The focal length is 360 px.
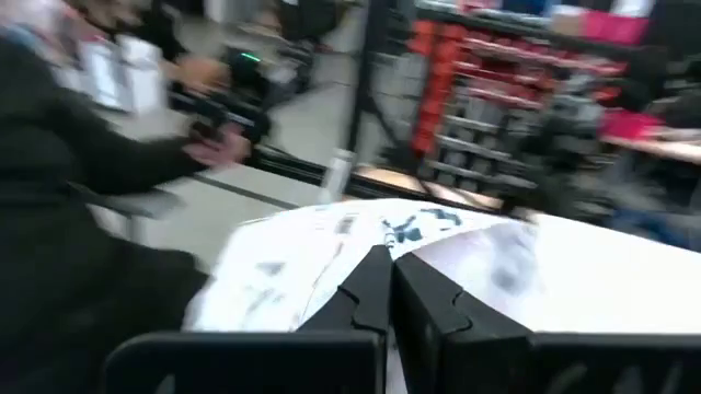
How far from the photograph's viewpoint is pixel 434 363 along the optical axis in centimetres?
6.4

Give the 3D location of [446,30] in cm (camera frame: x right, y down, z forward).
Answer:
(56.7, -101.3, 210.8)

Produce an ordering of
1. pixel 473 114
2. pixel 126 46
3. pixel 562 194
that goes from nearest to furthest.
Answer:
1. pixel 562 194
2. pixel 473 114
3. pixel 126 46

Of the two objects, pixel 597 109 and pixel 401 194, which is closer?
pixel 401 194

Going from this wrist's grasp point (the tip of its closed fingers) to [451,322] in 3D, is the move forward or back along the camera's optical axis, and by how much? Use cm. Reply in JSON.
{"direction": "back", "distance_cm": 4.9}

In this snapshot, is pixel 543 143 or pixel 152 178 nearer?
pixel 543 143

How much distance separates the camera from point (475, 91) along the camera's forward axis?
2.106 m

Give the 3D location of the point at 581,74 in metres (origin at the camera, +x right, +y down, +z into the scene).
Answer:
(1.158, -0.627, 1.769)

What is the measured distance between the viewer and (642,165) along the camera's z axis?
7.451ft

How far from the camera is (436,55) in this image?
86.70 inches

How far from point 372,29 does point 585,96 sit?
165.7 cm

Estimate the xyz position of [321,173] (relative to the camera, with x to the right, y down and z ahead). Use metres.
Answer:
(-0.072, -0.061, 0.849)

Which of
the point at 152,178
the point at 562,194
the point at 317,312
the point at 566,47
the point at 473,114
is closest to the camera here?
the point at 317,312

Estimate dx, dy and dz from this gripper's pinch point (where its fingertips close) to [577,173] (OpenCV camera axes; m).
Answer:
(0.345, -0.059, 0.444)

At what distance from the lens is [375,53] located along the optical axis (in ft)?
2.127

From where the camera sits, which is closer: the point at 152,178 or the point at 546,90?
the point at 152,178

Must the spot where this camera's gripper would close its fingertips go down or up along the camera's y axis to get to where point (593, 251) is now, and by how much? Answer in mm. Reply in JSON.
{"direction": "down", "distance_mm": 40}

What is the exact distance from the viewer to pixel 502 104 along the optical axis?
2052mm

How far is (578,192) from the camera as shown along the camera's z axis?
0.530 m

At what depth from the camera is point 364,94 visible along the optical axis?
2.259 feet

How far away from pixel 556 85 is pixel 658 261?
1.762m

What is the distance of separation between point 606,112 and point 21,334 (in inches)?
93.32

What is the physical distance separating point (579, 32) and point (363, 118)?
1.617 metres

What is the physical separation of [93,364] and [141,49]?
10.870 ft

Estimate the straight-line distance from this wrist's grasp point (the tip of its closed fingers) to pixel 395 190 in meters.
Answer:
0.703

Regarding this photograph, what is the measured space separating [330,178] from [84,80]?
3324mm

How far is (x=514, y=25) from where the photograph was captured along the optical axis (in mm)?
1839
